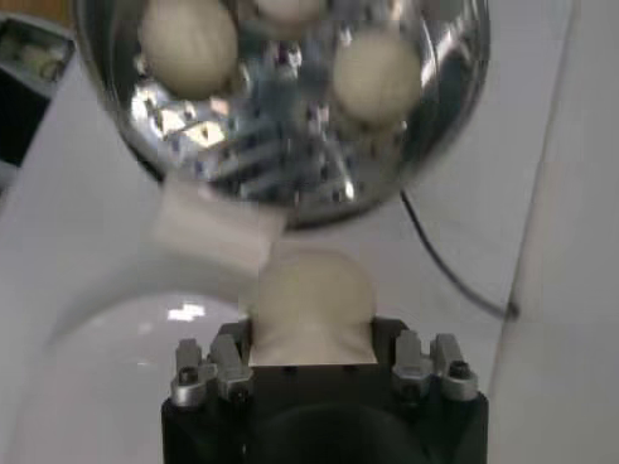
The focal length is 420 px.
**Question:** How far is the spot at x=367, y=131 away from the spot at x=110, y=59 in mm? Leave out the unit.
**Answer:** 217

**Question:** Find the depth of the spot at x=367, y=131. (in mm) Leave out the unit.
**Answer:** 366

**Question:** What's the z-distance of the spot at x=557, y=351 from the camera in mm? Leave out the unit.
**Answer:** 440

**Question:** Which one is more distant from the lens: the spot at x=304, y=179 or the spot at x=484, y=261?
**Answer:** spot at x=484, y=261

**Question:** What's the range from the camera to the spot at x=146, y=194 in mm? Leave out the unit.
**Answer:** 473

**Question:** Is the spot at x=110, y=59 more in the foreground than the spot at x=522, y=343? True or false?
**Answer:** True.

